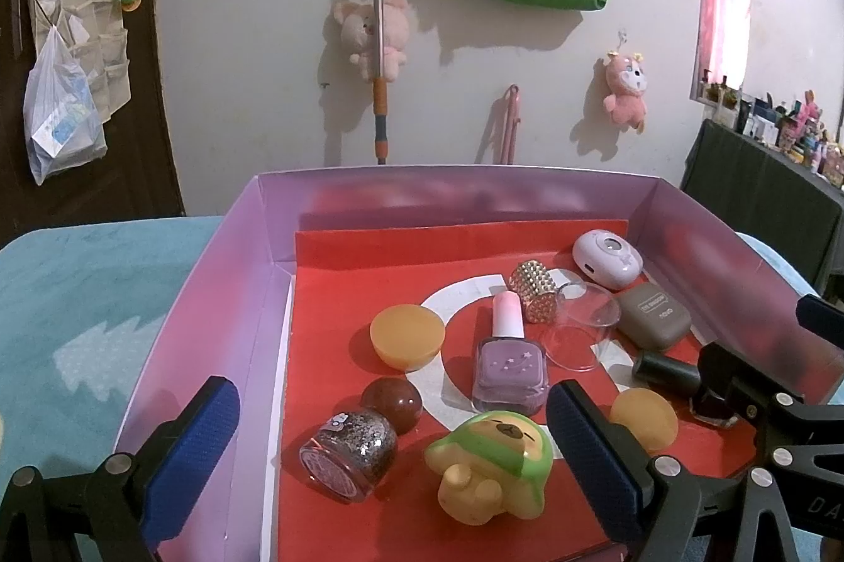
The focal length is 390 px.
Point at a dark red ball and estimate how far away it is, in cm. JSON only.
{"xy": [394, 405], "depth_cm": 15.0}
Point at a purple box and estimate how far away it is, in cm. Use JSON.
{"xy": [192, 312], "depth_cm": 13.8}
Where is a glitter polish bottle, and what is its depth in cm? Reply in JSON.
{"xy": [349, 452], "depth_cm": 12.6}
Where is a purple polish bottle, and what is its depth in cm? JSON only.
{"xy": [507, 363], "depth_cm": 17.0}
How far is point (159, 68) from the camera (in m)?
0.931
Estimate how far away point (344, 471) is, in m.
0.122
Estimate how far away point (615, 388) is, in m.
0.177
